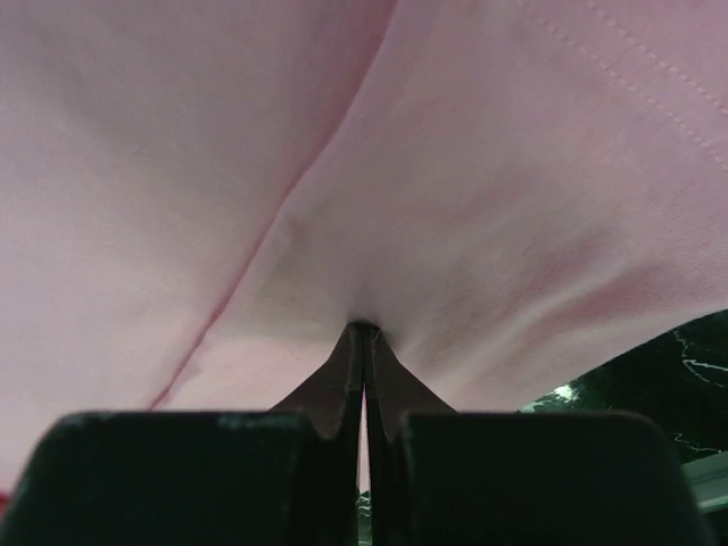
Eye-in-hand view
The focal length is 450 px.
distance camera the surface at x=157, y=168
Estimated at 116 mm.
distance camera the surface at x=66, y=355
Estimated at 159 mm.
distance camera the surface at x=596, y=279
Estimated at 119 mm.
distance camera the surface at x=68, y=49
Estimated at 98 mm.
distance camera the surface at x=171, y=217
Estimated at 124 mm.
